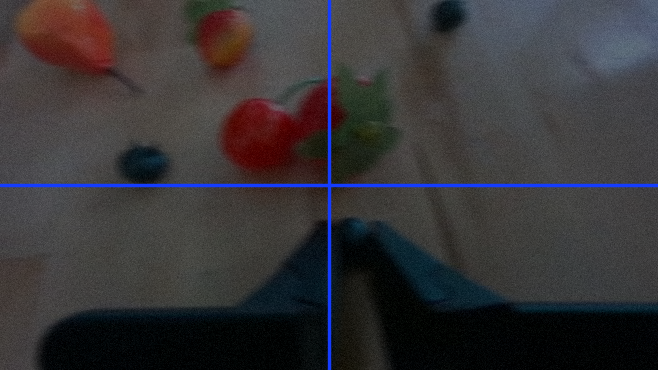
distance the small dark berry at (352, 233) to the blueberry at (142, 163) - 0.076 metres
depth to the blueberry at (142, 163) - 0.115 metres
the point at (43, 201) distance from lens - 0.118 metres
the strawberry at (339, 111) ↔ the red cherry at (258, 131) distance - 0.028 metres
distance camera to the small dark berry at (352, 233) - 0.104 metres
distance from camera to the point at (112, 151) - 0.127 metres
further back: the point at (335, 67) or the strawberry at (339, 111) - the point at (335, 67)
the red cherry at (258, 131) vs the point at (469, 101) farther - the point at (469, 101)
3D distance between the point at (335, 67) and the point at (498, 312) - 0.124 metres
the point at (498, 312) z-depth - 0.042 metres
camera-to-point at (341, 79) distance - 0.097 metres
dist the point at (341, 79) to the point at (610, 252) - 0.104 metres
